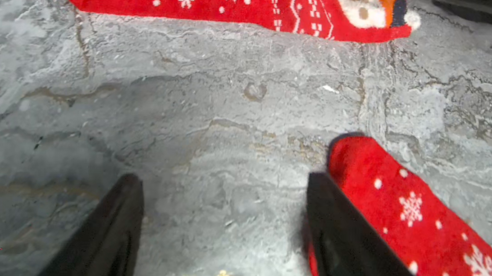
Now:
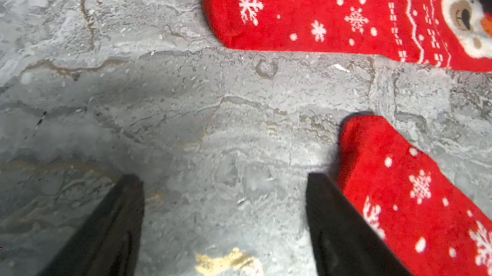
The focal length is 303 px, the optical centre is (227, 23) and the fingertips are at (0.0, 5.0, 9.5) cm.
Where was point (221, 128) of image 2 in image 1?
[210, 151]
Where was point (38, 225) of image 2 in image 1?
[32, 246]
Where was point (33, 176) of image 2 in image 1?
[28, 199]
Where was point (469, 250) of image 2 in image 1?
[464, 275]
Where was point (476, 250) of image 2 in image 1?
[471, 275]
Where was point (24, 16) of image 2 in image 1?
[24, 47]
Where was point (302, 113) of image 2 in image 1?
[290, 134]
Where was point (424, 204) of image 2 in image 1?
[415, 227]
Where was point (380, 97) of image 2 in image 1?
[370, 118]
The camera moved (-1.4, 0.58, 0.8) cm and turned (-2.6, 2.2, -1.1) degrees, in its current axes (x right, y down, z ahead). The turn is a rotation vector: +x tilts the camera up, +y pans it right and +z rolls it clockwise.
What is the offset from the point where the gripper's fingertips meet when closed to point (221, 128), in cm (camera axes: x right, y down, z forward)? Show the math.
In image 1: (210, 151)
Lens distortion: small
Without the rotation = (210, 151) rotated by (2.6, -2.2, 1.1) degrees = (196, 135)
Shift in x = 196 - 221 = -25 px
Pixels from centre = 196 - 227 = -31 px
Depth = (focal length × move right - pixels from centre × move ahead) / shift = (303 × (-1.4) - (-31) × 0.8) / (-25) = (-424.2 - (-24.8)) / (-25) = -399.4 / (-25) = 16.0 cm
Right of the camera ≈ -0.3 cm
Down from the camera ≈ 5.2 cm
Offset = (right, down, depth) - fingertips = (-0.3, 5.2, 16.0) - (0.0, 5.0, 9.5) = (-0.3, 0.2, 6.5) cm
Would closing now pinch that exact spot? no
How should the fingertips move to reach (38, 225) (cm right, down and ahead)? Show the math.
In image 1: (32, 246)
Lens distortion: small
Without the rotation = (32, 246) rotated by (2.6, -2.2, 1.1) degrees = (18, 227)
Shift in x = 18 - 38 = -20 px
Pixels from centre = 18 - 227 = -209 px
Depth = (focal length × move right - pixels from centre × move ahead) / shift = (303 × (-1.4) - (-209) × 0.8) / (-20) = (-424.2 - (-167.2)) / (-20) = -257 / (-20) = 12.8 cm
Right of the camera ≈ -8.0 cm
Down from the camera ≈ 8.0 cm
Offset = (right, down, depth) - fingertips = (-8.0, 8.0, 12.8) - (0.0, 5.0, 9.5) = (-8.0, 3.0, 3.3) cm
Would closing now pinch that exact spot? no
